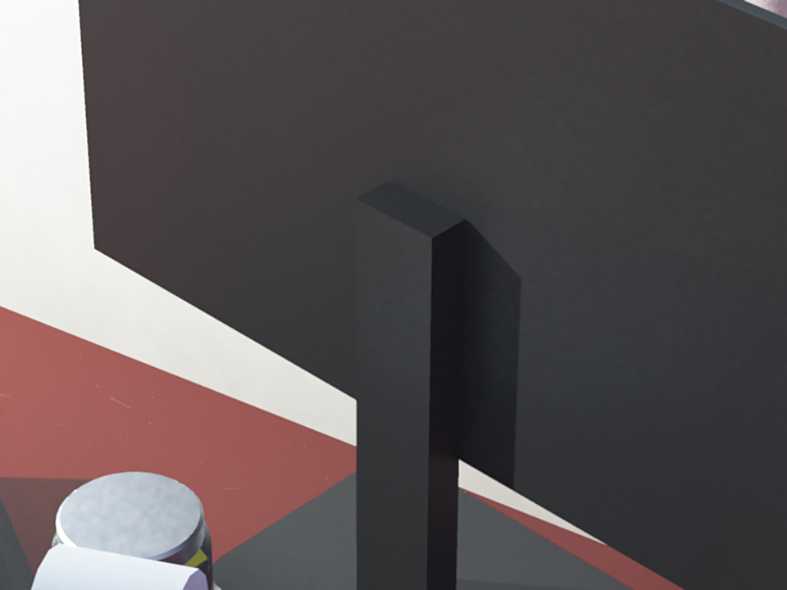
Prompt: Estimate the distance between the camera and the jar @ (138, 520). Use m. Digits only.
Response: 1.51

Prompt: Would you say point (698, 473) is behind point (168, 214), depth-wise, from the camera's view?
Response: No.

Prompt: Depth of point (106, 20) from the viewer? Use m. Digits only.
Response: 1.63

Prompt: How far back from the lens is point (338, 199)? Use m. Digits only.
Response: 1.55

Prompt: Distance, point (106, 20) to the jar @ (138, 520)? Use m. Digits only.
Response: 0.30

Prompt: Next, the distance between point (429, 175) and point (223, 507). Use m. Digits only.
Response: 0.33

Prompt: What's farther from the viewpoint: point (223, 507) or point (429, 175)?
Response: point (223, 507)

